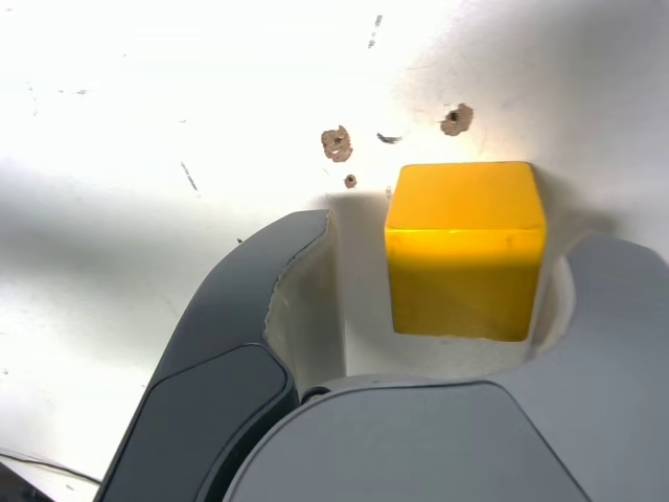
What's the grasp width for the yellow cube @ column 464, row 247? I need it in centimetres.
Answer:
~3.7 centimetres
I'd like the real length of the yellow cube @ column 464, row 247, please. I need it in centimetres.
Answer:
~5.3 centimetres
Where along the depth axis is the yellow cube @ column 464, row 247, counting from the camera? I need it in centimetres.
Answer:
~9.9 centimetres
